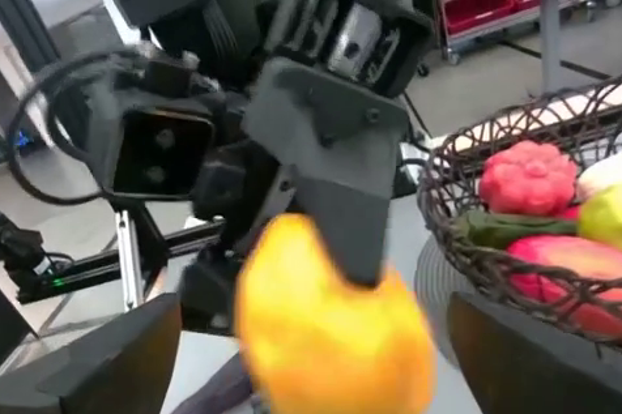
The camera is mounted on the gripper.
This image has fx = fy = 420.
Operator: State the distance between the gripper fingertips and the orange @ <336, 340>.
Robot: I estimate 1.2 cm.
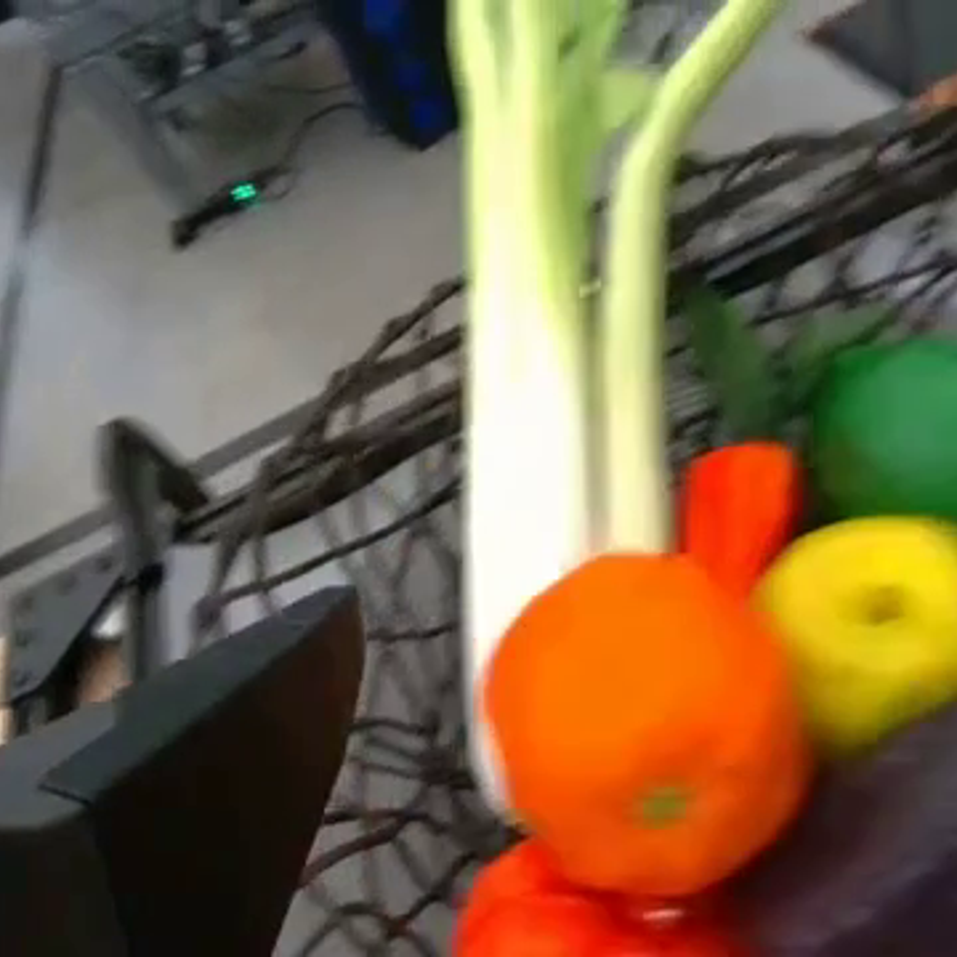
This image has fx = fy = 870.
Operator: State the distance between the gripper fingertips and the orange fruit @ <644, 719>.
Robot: I estimate 5.3 cm.
